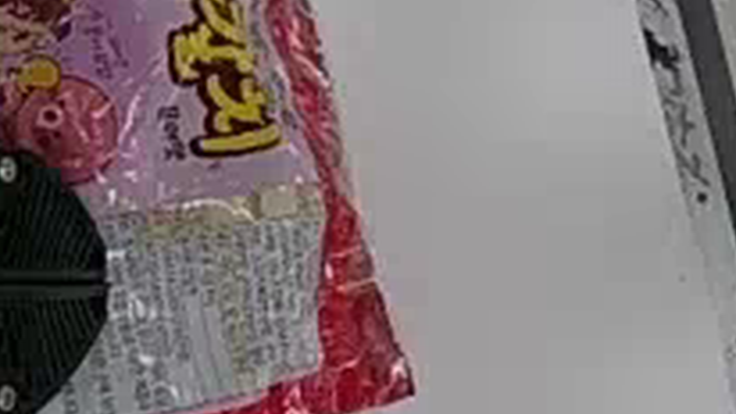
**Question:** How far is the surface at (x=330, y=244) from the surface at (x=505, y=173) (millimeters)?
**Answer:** 168 mm

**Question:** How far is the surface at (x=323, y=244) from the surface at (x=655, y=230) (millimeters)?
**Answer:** 309 mm

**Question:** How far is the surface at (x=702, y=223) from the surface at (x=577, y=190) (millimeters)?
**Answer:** 2185 mm

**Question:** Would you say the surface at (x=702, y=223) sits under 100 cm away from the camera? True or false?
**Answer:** false

